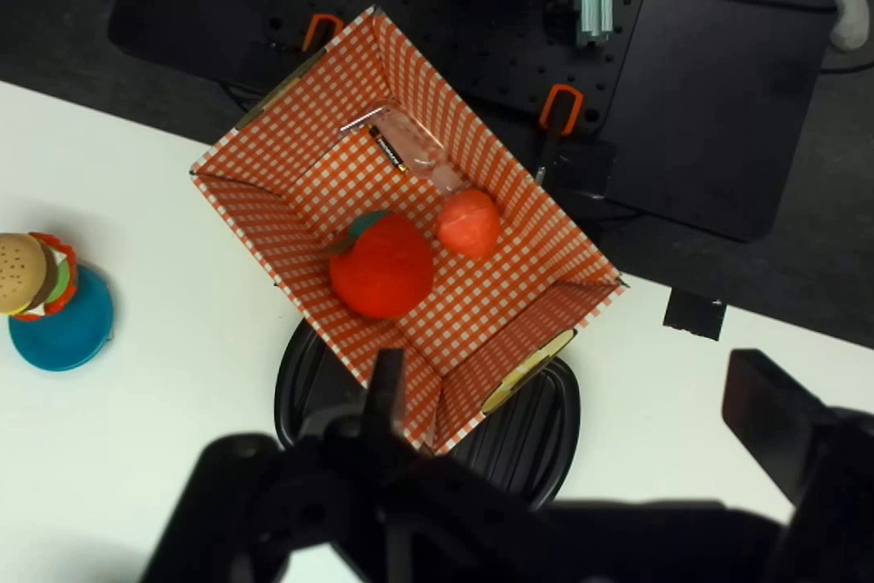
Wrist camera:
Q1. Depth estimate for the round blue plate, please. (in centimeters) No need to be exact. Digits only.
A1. 54

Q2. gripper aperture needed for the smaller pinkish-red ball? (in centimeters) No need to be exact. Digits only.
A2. 5

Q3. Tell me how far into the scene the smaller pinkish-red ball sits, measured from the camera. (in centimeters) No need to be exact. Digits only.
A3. 45

